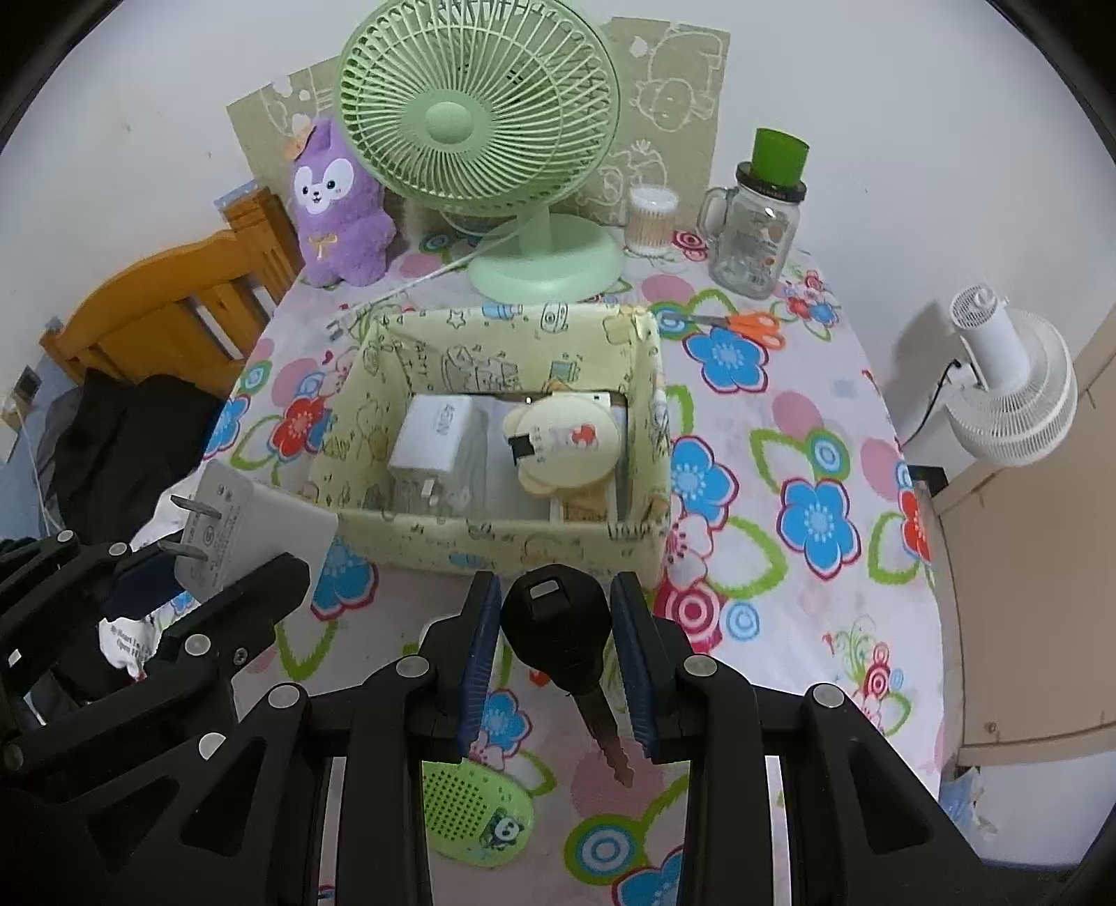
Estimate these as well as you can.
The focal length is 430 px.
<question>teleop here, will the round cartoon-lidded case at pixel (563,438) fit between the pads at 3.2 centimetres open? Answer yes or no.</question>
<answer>No</answer>
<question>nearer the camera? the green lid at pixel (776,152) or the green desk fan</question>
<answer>The green desk fan</answer>
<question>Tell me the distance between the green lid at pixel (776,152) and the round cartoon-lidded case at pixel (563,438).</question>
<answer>32.5 centimetres</answer>
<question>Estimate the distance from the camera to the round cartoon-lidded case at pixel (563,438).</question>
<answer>28.5 centimetres</answer>
